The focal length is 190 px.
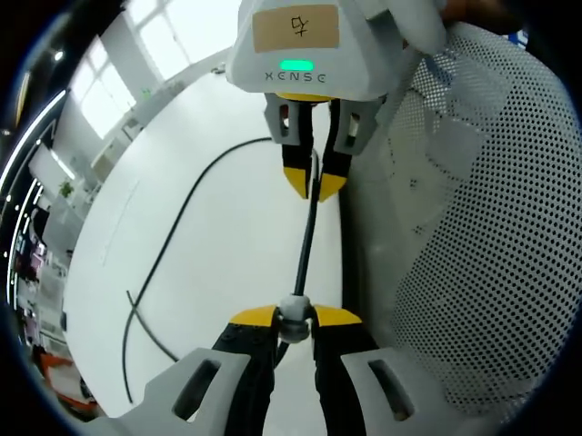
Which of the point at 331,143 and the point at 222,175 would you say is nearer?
the point at 331,143

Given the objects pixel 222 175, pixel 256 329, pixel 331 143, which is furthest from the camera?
pixel 222 175

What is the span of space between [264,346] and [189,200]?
31.6cm

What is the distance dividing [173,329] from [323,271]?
0.219m

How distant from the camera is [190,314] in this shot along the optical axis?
7.95 inches

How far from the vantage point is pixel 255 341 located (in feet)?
0.235

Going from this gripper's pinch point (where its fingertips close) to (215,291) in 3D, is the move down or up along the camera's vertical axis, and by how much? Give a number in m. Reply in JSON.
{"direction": "down", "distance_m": 0.029}

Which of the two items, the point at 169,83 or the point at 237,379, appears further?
the point at 169,83

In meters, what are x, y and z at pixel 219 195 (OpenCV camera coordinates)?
(-0.122, -0.041, 0.297)

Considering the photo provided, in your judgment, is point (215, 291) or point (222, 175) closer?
point (215, 291)

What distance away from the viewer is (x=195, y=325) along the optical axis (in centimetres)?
19.3

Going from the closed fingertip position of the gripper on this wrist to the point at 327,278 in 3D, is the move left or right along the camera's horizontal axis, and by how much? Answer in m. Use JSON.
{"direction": "right", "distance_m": 0.031}

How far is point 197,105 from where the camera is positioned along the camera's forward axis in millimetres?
663

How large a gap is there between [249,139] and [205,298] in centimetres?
30.7

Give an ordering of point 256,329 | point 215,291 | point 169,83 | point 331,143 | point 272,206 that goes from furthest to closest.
1. point 169,83
2. point 272,206
3. point 215,291
4. point 331,143
5. point 256,329

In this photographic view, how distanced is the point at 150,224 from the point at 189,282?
0.630 feet

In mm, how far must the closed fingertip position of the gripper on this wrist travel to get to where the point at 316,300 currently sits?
73

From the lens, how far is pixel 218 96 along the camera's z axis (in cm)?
63.8

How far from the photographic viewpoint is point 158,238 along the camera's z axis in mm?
288

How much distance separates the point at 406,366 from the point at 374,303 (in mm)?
145

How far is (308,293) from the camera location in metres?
0.188

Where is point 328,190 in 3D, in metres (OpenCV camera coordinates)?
(0.029, -0.026, 0.160)

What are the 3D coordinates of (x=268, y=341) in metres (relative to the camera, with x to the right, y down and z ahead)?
(-0.011, 0.054, 0.072)

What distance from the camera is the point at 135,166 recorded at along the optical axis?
0.539 meters

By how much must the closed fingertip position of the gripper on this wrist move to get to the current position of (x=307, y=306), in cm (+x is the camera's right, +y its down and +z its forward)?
(0.5, -0.6, -0.7)

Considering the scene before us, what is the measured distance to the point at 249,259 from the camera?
0.225 metres

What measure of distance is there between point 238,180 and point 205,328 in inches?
9.01
